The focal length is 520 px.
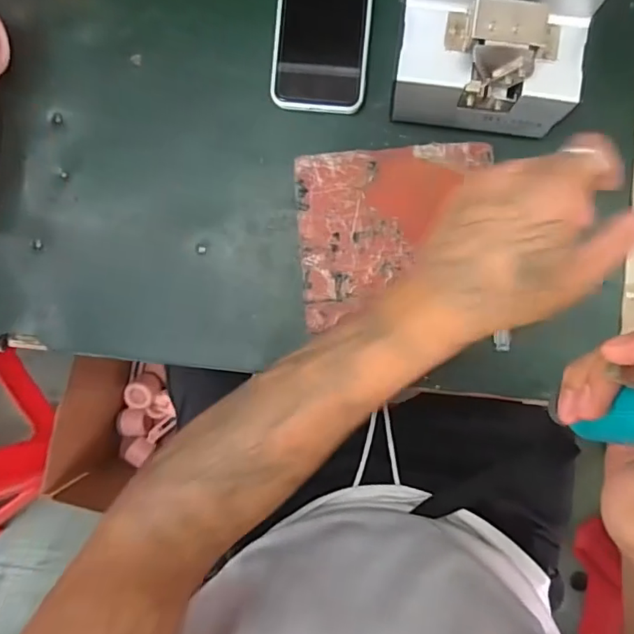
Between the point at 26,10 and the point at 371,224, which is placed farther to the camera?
the point at 26,10

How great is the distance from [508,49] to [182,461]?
323 millimetres

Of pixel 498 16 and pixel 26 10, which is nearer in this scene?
pixel 498 16

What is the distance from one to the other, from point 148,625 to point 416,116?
379 mm

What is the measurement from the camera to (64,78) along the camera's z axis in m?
0.443

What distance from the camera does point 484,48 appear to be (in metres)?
0.312

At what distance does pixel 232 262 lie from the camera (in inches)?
17.36

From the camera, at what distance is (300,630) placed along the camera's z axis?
34.0cm

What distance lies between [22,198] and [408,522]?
0.429m

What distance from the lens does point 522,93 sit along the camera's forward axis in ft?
1.074

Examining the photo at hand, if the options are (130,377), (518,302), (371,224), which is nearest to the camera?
(518,302)

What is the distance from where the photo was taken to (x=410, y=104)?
0.398m

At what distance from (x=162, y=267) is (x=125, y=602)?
23.9cm

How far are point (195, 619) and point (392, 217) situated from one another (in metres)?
0.342

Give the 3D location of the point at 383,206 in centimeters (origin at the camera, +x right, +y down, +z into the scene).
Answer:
(5.1, -8.2, 37.7)

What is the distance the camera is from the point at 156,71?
0.433 meters

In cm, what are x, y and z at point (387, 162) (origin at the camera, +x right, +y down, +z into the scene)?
(5.3, -11.4, 37.4)

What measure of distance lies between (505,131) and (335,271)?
17.2 centimetres

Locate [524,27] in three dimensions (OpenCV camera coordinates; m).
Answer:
(0.128, -0.177, 0.300)

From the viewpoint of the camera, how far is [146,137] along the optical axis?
440 mm

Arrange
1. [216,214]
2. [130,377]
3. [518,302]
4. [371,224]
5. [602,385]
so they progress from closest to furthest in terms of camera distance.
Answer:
[602,385] < [518,302] < [371,224] < [216,214] < [130,377]

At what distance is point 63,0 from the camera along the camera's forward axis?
43.5 centimetres

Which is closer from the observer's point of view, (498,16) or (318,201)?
(498,16)
